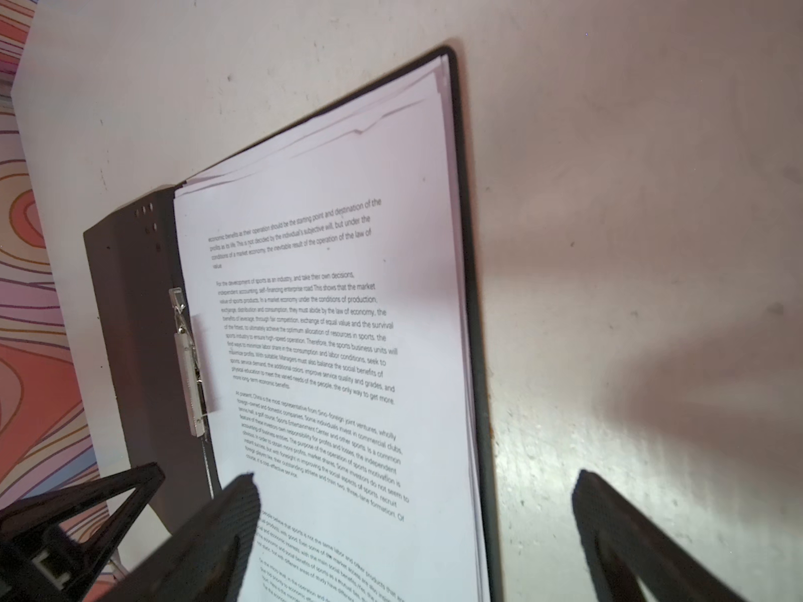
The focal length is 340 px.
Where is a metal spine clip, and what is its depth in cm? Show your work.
Position in the image: (187, 356)
Endpoints: (175, 287), (201, 435)
Size in the image = √((201 − 175)² + (435 − 287)²) = 150 px
Actual size ≈ 10.3 cm
Distance from the camera = focal length × actual size ÷ size in the image = 340 × 10.3 ÷ 150 = 23.3 cm
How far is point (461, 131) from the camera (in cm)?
12.4
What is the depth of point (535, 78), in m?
0.108
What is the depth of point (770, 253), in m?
0.085
